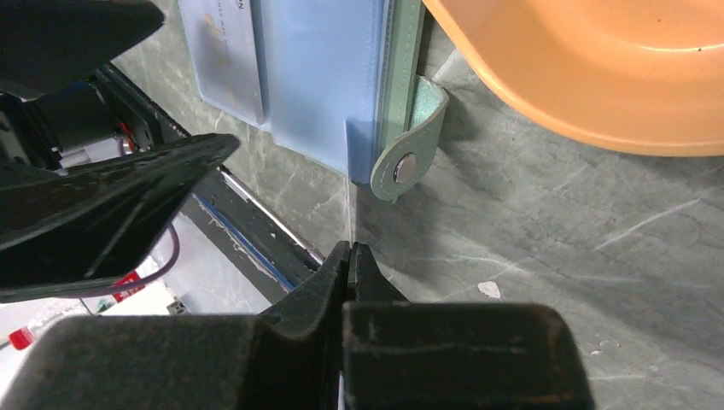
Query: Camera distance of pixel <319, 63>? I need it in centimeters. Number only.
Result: 14.9
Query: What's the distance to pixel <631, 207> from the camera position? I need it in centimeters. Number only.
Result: 10.6
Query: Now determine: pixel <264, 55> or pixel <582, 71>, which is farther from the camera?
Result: pixel <264, 55>
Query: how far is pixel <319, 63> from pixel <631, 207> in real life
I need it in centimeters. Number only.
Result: 12.0
